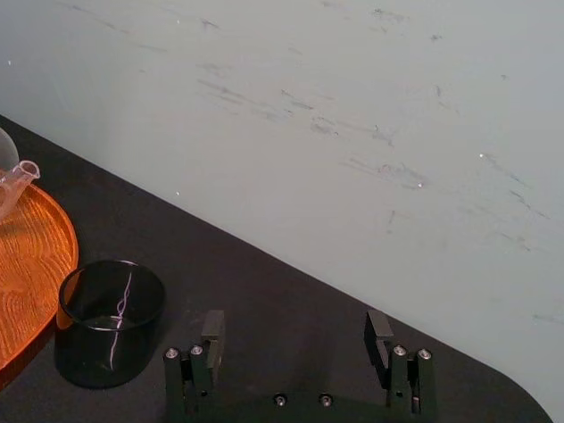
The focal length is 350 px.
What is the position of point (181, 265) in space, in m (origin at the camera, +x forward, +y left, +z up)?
(0.369, 0.106, -0.057)

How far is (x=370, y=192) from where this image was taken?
38.7cm

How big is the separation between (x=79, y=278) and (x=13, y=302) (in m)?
0.07

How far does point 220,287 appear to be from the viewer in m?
0.36

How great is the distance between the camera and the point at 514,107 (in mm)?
319

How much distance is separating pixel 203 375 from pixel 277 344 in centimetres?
18.8

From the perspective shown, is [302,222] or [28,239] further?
[302,222]

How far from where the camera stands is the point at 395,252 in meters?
0.40

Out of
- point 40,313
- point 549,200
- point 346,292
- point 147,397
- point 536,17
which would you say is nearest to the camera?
point 147,397

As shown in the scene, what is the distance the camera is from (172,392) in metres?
0.14

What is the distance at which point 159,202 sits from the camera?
46.1 centimetres

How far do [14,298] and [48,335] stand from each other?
0.04 m

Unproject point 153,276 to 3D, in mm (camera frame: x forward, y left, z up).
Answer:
(261, 95, -48)

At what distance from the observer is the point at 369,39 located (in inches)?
13.31

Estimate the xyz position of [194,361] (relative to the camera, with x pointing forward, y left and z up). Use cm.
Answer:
(14.7, 3.7, -6.4)

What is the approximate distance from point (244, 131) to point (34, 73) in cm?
31.1

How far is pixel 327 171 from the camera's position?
0.39m

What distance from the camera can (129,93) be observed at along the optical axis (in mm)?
437

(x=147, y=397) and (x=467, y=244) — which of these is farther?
(x=467, y=244)

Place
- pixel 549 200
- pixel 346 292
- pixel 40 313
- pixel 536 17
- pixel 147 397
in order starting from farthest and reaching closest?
pixel 346 292, pixel 549 200, pixel 536 17, pixel 40 313, pixel 147 397

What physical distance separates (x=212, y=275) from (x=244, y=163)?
13.7 centimetres

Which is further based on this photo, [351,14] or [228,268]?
[228,268]

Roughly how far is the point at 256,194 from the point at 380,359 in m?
0.30
